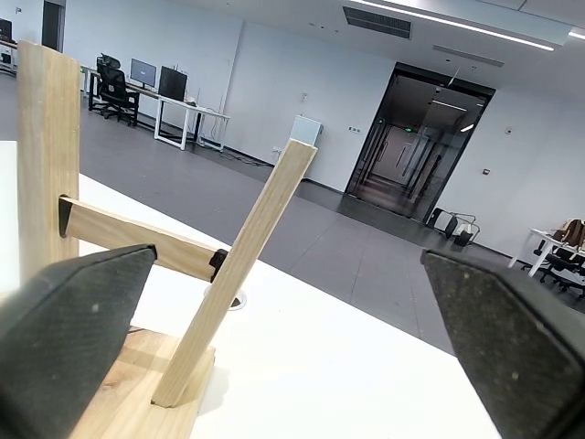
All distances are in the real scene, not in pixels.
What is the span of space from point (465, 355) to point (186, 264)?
0.170m

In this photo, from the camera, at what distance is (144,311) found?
30.6 cm

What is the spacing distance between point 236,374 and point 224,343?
0.041 m

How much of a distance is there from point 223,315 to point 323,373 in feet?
0.572

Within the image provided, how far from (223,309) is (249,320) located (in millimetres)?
169

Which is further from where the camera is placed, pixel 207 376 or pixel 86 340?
pixel 207 376

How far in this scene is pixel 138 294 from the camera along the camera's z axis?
86 mm

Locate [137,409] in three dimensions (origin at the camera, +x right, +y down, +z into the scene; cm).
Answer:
(-10.8, 12.2, 19.5)

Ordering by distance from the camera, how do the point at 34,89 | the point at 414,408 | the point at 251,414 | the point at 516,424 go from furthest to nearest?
the point at 414,408, the point at 251,414, the point at 34,89, the point at 516,424

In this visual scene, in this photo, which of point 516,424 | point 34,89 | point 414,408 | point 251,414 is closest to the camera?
point 516,424

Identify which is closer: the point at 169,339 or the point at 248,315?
the point at 169,339

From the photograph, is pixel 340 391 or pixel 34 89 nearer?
pixel 34 89

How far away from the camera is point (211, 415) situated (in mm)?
228

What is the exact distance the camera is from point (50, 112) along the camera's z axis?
17.1cm

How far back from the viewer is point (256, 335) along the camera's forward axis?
1.082 feet

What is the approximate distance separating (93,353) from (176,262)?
0.135 meters

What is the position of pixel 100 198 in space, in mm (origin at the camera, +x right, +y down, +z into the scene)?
(-360, -69, 523)

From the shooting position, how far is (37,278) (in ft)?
0.186

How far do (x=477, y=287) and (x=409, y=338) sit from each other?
1.346 feet

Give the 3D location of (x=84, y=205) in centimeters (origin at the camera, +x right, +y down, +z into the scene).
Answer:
(-14.2, -2.1, 19.1)

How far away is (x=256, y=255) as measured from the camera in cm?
18.1

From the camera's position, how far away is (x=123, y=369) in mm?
216

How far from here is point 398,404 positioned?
30.3cm
